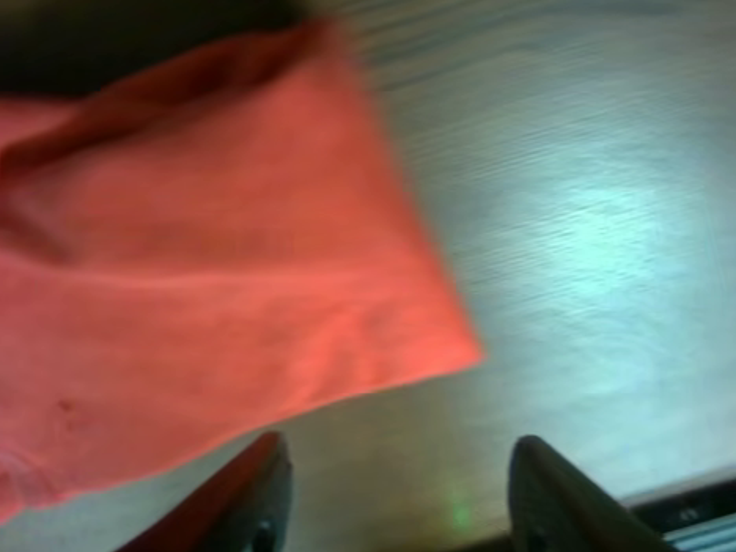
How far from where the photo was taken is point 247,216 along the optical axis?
14.8cm

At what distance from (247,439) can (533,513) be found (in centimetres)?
21.1

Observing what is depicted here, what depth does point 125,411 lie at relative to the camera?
206 millimetres

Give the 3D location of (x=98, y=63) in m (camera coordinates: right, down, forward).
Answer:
(-0.086, -0.068, 0.166)

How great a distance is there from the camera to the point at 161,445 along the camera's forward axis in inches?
8.65

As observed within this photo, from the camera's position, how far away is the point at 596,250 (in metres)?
0.222

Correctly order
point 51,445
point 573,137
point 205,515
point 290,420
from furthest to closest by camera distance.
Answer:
point 290,420
point 51,445
point 573,137
point 205,515

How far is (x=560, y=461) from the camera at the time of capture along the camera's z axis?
0.077 metres

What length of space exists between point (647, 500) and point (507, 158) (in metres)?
0.281

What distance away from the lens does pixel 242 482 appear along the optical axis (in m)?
0.073

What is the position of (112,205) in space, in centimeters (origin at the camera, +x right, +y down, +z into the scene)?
(-7.0, -1.9, 14.3)

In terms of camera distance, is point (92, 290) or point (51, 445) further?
point (51, 445)

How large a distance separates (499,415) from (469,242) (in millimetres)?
113

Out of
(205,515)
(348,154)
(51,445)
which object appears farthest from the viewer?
(51,445)

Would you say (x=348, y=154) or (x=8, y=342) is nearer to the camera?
(x=348, y=154)

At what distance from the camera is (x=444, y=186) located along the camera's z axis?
199mm

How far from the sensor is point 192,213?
0.477 ft

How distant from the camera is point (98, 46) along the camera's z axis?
0.538ft

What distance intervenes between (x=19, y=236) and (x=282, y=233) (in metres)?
0.075

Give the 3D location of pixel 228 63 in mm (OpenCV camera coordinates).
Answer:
(-40, -62, 150)

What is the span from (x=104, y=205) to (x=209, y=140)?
0.036 meters

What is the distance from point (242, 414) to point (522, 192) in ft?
0.484

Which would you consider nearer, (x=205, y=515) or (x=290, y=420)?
(x=205, y=515)
